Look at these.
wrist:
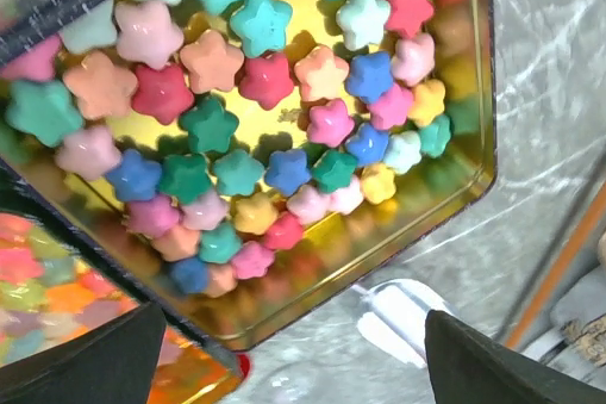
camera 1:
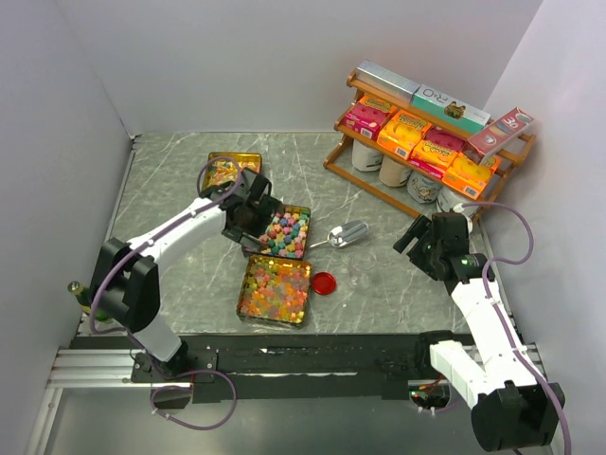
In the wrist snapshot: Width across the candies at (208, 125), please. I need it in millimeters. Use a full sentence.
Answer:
The real width of the candies at (208, 125) is roughly 22mm.
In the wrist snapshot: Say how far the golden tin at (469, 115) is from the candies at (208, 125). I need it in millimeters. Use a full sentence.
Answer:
The golden tin at (469, 115) and the candies at (208, 125) sit about 132mm from each other.
